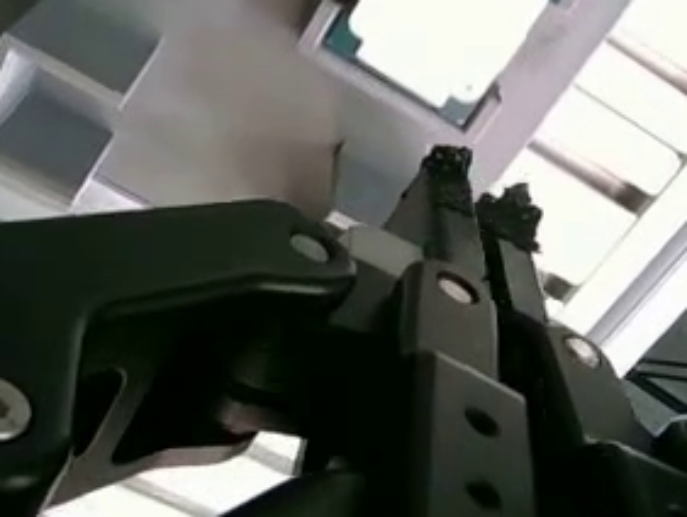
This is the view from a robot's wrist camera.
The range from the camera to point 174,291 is 9.7 cm.
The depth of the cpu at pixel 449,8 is 25.6 cm.
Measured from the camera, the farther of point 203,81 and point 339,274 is point 203,81.
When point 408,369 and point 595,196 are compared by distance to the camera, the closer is point 408,369.
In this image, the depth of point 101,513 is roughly 38.8 cm.
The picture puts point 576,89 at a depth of 28.9 cm.
